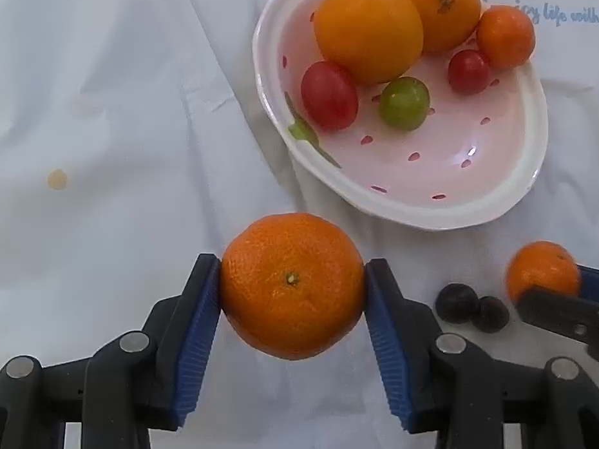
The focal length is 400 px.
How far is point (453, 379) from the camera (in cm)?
6.6
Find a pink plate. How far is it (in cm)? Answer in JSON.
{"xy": [473, 159], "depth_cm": 23.4}
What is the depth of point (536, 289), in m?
0.154
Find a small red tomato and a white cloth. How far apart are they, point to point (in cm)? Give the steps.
Small red tomato: at (326, 89), depth ~ 20.8 cm
White cloth: at (64, 37), depth ~ 19.9 cm
Difference in the image plane ~ 15.7 cm
Depth difference = 20.8 - 19.9 = 0.9 cm
Total distance = sqrt(difference in the image plane**2 + depth difference**2) = sqrt(15.7**2 + 0.9**2) = 15.7 cm
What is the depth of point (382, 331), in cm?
9.1
